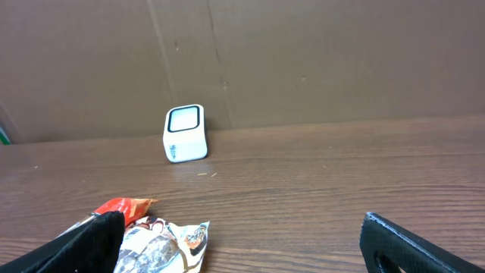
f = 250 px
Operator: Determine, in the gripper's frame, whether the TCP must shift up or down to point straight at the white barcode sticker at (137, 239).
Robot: down
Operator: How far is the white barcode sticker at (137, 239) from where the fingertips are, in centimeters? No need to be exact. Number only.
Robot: 25
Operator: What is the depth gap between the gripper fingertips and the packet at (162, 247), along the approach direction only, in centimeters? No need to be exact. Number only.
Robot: 13
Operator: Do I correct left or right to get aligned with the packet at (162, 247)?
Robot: left
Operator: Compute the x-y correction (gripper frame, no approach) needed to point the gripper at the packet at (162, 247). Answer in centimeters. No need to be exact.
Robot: left: 9, down: 16
